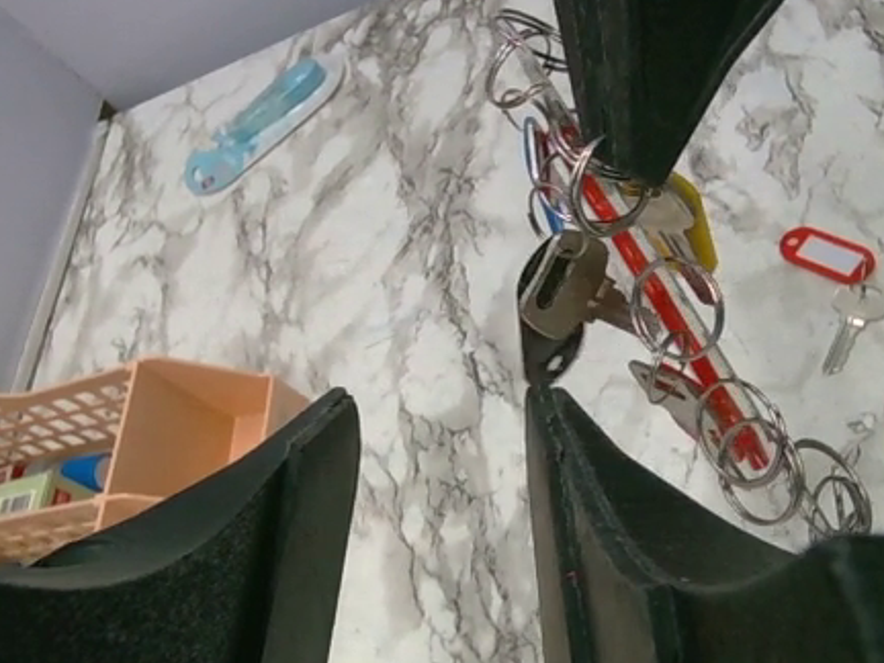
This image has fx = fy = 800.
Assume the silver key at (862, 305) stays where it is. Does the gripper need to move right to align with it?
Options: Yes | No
Yes
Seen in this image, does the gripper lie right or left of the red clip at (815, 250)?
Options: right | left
left
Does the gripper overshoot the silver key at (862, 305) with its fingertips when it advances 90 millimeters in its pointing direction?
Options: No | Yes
No
